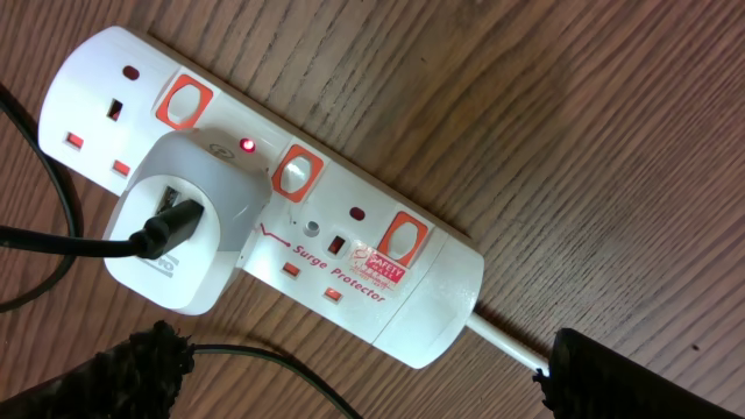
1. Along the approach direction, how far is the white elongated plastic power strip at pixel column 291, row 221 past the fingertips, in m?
0.075 m
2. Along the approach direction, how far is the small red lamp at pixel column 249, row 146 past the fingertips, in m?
0.082 m
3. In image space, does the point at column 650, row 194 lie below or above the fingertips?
above
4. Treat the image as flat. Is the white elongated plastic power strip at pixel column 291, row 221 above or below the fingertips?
above
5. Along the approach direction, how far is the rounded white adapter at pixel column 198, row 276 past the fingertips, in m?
0.042 m
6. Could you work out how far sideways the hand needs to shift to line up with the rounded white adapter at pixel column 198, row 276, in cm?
left: 6.2 cm
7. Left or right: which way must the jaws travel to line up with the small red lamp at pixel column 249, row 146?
left
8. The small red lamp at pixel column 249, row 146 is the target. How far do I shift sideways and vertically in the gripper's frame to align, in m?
left: 0.050 m, then up: 0.029 m
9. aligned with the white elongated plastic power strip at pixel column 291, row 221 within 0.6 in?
no
